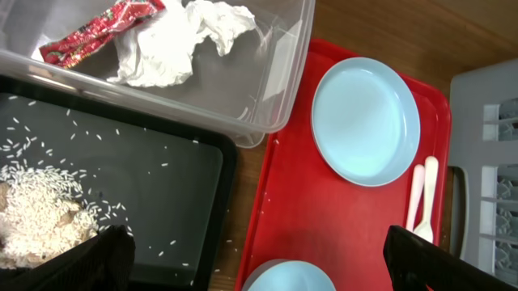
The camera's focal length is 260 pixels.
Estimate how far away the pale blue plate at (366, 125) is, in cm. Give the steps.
Real size: about 18.5 cm
Edge pixels: (365, 58), (365, 185)
Size in pixels = 185 - 58 = 127 px
Depth = focal length * real size / size in pixels = 260 * 18.5 / 127 = 37.9 cm
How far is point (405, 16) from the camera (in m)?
0.44
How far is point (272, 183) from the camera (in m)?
0.34
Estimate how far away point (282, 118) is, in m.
0.24
